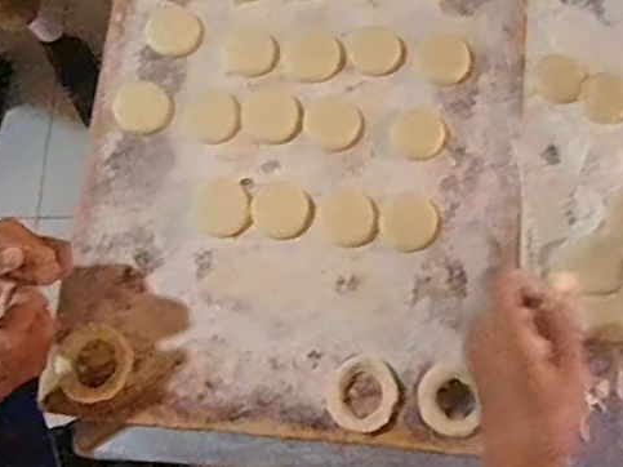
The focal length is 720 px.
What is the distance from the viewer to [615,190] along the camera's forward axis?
0.663 meters

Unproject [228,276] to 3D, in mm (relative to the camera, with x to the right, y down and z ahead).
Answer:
(-76, 40, 674)

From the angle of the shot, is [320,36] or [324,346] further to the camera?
[320,36]

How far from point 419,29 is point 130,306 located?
391mm

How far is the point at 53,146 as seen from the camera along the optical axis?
1806mm

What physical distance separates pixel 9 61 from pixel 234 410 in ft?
4.333

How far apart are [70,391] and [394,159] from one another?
14.30 inches

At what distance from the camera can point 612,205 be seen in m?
0.662

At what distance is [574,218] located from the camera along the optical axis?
66.8cm

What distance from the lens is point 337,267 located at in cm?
67.0

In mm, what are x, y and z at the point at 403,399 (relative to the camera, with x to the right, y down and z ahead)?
(81, 147, 639)

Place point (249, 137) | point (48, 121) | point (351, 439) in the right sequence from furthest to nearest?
point (48, 121) > point (249, 137) > point (351, 439)

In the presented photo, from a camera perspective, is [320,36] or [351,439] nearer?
[351,439]

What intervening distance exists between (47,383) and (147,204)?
185 mm

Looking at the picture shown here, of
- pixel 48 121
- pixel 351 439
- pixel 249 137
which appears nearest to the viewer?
pixel 351 439

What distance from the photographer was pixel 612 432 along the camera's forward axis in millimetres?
615

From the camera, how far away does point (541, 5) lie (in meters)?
0.722

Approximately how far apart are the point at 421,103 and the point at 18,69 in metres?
1.283

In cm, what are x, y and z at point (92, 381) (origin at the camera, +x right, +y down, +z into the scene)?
(-19.6, 13.2, 65.6)

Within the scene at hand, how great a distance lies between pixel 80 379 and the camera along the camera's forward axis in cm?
65.6

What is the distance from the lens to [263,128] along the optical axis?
70.7 cm

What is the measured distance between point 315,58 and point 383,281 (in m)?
0.235
